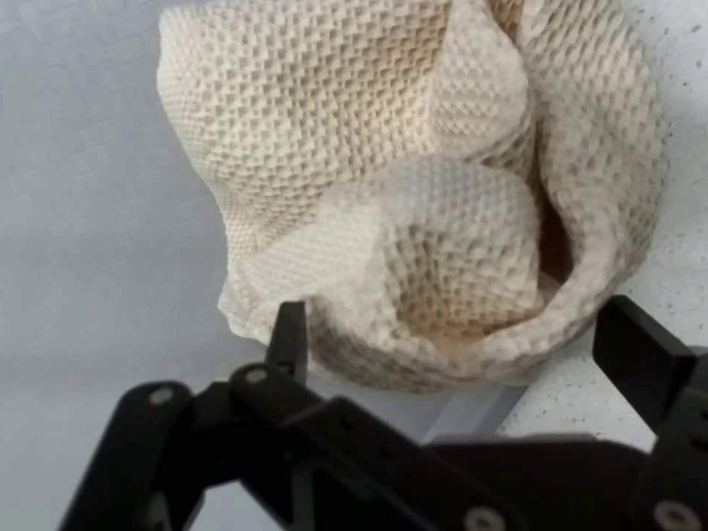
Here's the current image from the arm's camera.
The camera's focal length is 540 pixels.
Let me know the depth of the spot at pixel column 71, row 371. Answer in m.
0.267 metres.

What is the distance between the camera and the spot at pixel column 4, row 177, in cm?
22.7 centimetres.

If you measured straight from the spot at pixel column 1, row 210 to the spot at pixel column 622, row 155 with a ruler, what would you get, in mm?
244 millimetres.

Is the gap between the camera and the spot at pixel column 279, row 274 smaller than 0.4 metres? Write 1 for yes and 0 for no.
1

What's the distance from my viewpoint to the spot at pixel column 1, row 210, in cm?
23.4 centimetres.

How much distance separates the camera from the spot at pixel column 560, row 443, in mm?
93 millimetres.

